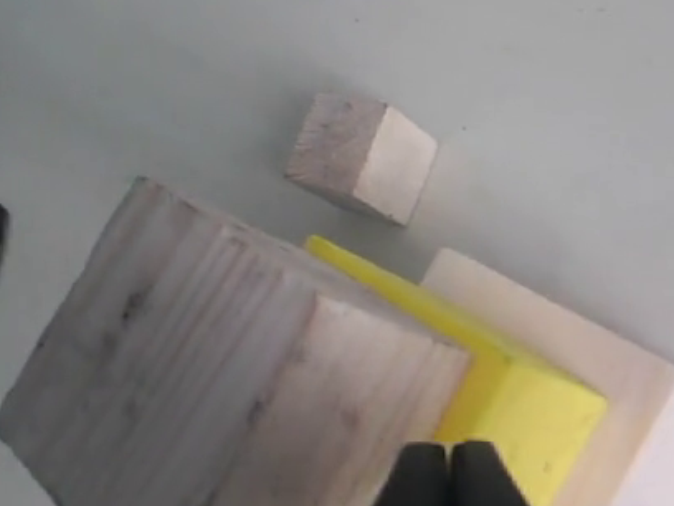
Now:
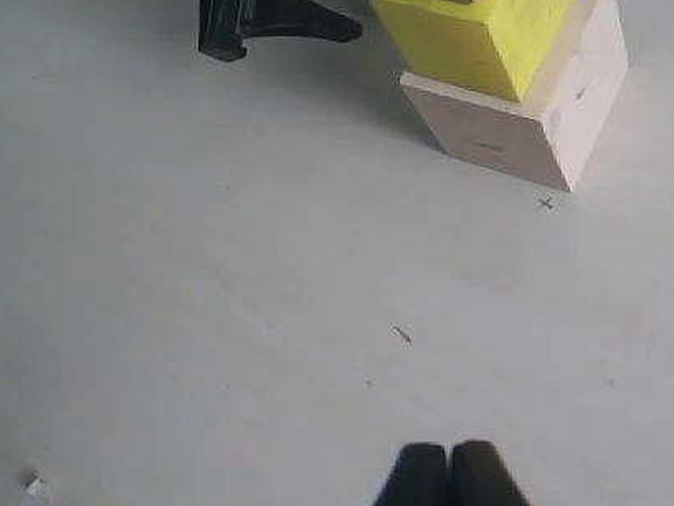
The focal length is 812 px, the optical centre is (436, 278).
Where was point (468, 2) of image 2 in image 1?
out of view
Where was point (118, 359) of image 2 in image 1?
out of view
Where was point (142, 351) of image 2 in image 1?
out of view
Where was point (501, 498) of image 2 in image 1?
on the gripper
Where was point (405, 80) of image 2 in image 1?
hidden
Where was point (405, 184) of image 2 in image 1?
out of view
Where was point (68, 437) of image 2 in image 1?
out of view
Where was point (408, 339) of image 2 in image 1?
out of view
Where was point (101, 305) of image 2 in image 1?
out of view
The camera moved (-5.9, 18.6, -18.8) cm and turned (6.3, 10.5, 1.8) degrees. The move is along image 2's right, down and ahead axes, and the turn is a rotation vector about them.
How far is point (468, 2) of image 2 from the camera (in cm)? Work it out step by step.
Match in image 1: out of view, so can't triangulate
Depth by eye: about 32.5 cm
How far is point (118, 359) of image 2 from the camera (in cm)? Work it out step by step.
Match in image 1: out of view, so can't triangulate
Depth by eye: about 51.5 cm
